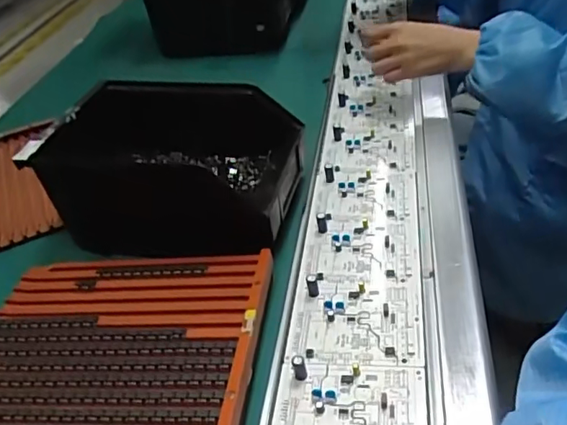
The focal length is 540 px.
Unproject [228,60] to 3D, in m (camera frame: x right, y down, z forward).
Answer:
(-0.090, -0.252, 0.903)

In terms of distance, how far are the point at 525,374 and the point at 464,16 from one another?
2.949ft

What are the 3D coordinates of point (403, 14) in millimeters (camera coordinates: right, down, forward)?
(228, -375, 1009)

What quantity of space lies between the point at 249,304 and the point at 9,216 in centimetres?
34.2

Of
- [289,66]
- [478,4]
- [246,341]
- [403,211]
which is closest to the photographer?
[246,341]

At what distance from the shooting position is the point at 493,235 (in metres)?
0.902

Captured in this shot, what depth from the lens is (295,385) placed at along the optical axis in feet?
1.381

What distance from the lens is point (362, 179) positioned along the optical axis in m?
0.606

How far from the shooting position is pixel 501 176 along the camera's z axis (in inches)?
33.61

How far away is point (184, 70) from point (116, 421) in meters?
0.672

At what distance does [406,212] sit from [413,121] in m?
0.180

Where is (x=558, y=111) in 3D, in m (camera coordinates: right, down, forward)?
(0.318, -0.117, 0.605)

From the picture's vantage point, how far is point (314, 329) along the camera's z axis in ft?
1.503

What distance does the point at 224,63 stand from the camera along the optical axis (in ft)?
2.984

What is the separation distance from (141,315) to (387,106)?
17.28 inches

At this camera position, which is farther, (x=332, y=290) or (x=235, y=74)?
(x=235, y=74)

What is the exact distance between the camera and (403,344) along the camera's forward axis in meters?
0.433

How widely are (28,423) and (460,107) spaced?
0.851m

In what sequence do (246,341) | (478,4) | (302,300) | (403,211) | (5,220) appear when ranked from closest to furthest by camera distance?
(246,341)
(302,300)
(403,211)
(5,220)
(478,4)

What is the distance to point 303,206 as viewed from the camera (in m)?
0.560

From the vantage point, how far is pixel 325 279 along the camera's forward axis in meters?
0.500

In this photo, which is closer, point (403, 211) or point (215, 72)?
point (403, 211)

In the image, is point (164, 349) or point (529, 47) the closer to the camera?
point (164, 349)
